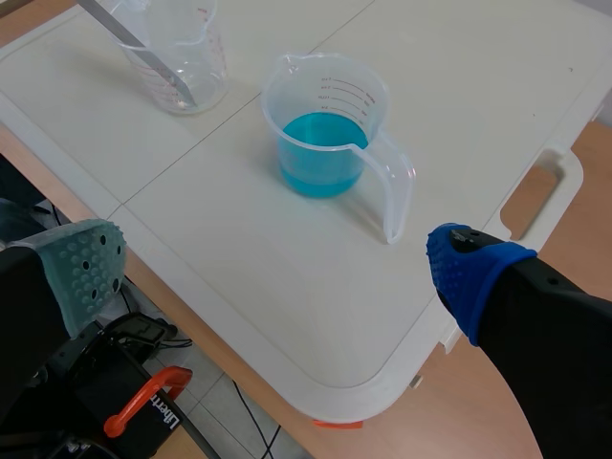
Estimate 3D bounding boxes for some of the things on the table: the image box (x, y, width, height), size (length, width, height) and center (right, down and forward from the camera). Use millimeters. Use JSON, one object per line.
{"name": "plastic measuring jug", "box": [261, 54, 154, 190], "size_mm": [130, 92, 85], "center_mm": [21, -58, 301]}

